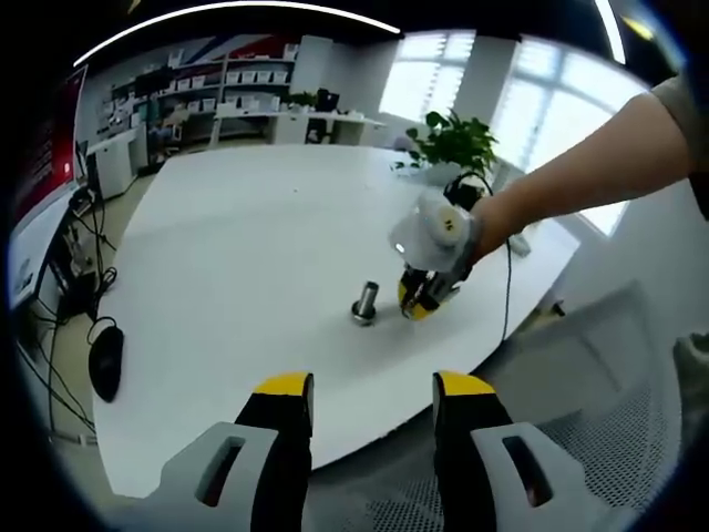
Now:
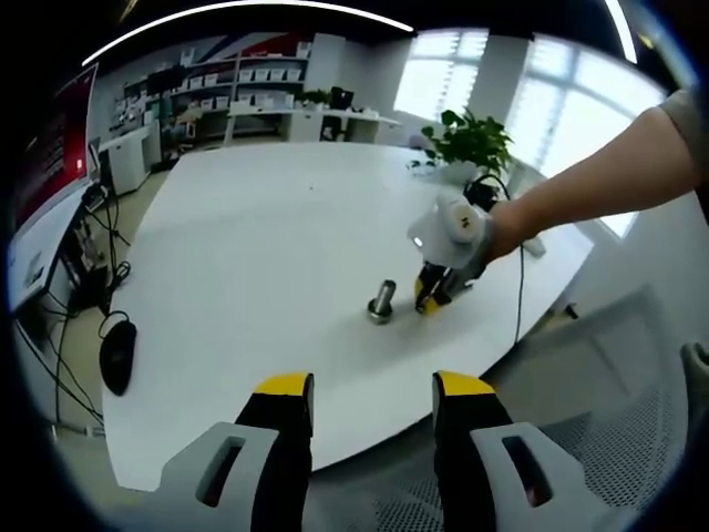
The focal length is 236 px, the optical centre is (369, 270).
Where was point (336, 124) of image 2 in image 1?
[321, 126]
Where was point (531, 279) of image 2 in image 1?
[517, 278]
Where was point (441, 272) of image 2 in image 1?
[423, 275]
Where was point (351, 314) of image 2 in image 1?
[335, 316]
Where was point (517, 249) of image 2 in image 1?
[504, 247]
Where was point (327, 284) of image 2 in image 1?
[312, 286]
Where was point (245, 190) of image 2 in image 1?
[230, 193]
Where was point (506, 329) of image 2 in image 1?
[494, 328]
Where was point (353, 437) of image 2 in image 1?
[343, 439]
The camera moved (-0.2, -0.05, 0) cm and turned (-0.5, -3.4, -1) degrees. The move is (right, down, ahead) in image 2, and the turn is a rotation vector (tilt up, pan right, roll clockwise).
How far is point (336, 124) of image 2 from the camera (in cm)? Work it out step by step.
In image 1: (321, 126)
Lens distortion: too large to triangulate
Depth ≈ 363.1 cm
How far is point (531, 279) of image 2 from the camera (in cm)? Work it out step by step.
In image 1: (517, 278)
Lens distortion: too large to triangulate
Depth ≈ 51.4 cm
